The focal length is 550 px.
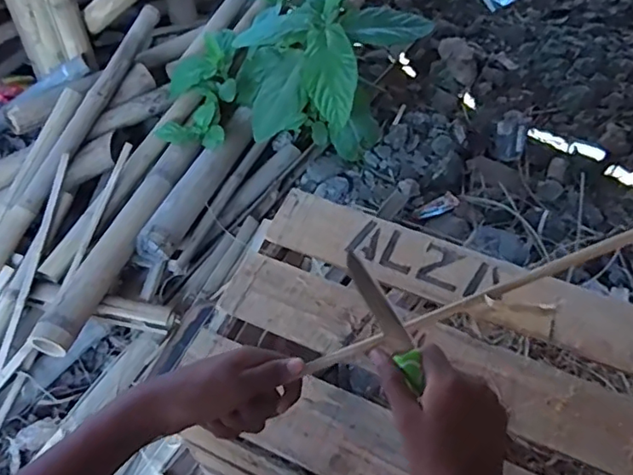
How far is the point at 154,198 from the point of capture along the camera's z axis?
1.129 metres

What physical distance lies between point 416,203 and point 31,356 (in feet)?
2.944

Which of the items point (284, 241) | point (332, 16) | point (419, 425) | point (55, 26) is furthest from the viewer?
point (55, 26)

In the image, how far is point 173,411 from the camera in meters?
0.407

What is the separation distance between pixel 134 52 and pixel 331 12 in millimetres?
522

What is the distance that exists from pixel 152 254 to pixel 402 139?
74.2 centimetres

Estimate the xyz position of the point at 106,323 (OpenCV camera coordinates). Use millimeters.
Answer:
(-423, 172, 1077)

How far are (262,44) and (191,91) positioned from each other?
21.1 cm

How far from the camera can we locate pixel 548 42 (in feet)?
5.528

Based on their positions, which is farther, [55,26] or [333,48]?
[55,26]

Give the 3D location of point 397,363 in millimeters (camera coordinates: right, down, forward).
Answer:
(63, 100, 433)

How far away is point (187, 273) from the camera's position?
113.8 centimetres

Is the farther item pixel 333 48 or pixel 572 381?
pixel 333 48

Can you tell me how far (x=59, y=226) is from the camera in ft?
3.637

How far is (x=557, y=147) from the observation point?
56.58 inches

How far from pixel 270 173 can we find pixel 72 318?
574 mm

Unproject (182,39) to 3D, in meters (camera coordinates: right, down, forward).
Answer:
(-0.368, -0.541, 1.498)

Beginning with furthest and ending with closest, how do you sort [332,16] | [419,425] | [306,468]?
[332,16] → [306,468] → [419,425]

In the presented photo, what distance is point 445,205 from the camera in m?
1.316

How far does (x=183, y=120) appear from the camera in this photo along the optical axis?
1303 mm

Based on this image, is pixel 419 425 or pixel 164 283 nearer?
pixel 419 425

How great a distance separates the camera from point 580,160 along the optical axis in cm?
139.8

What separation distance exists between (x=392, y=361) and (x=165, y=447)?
0.625 m
